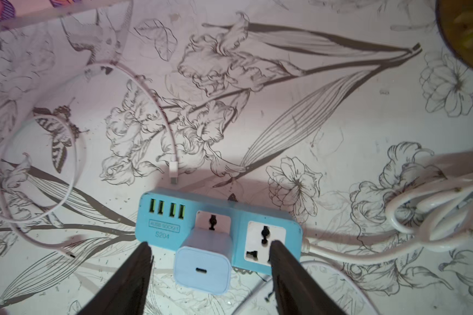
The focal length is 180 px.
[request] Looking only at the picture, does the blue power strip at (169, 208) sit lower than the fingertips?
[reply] No.
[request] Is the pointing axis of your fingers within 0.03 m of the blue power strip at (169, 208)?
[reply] No
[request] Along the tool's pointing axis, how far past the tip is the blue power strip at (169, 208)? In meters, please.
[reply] 0.077 m from the fingertips.
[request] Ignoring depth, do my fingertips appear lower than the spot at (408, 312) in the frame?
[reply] No.
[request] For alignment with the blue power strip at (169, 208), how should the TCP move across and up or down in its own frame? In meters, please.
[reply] Move the gripper 0.042 m to the left and 0.045 m down.
